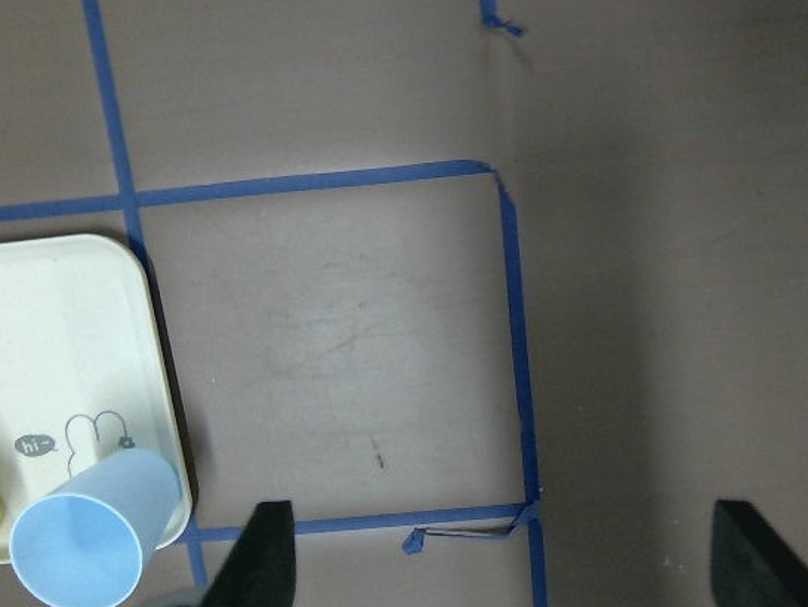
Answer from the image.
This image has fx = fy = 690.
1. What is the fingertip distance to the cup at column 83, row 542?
~396 mm
